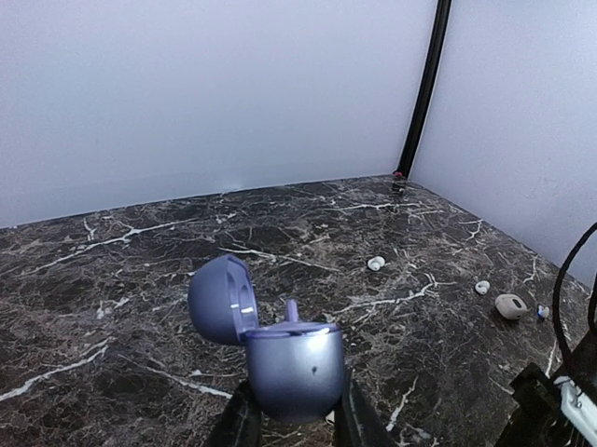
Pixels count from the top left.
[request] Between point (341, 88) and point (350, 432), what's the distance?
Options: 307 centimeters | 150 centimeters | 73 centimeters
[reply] 73 centimeters
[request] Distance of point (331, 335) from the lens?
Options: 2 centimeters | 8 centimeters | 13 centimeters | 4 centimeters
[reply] 8 centimeters
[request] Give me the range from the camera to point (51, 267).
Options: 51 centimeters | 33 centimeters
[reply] 33 centimeters
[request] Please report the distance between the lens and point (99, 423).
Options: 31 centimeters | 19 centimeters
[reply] 19 centimeters
